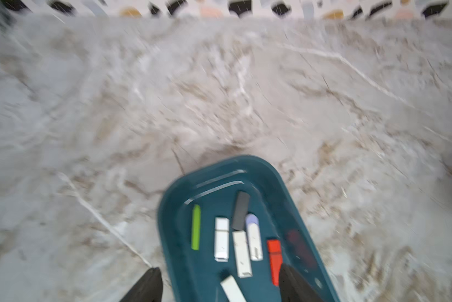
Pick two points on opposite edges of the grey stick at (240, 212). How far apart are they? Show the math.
True size ≈ 5.4 cm
Edge pixels: (237, 230), (244, 192)
Size in pixels = √((244 − 237)² + (230 − 192)²) = 39 px
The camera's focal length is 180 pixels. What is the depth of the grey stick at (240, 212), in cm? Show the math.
Depth = focal length × true size ÷ size in pixels = 180 × 5.4 ÷ 39 = 24.9 cm
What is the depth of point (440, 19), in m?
0.455
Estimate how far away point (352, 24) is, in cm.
42.8
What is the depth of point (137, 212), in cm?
27.1
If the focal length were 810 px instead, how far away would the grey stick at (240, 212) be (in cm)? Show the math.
Depth = focal length × true size ÷ size in pixels = 810 × 5.4 ÷ 39 = 112.2 cm
